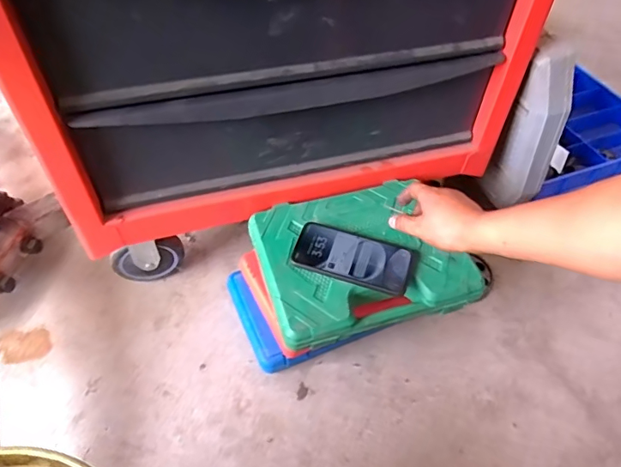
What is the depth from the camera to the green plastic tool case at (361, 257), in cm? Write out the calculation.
Opposite edges: (279, 328), (488, 274)
Real size parallel to the image plane ≈ 31.9 cm
Apparent size = √((488 - 279)² + (328 - 274)²) = 216 px
Focal length ≈ 480 px
Distance from the camera = focal length · real size / apparent size = 480 · 31.9 / 216 = 70.9 cm
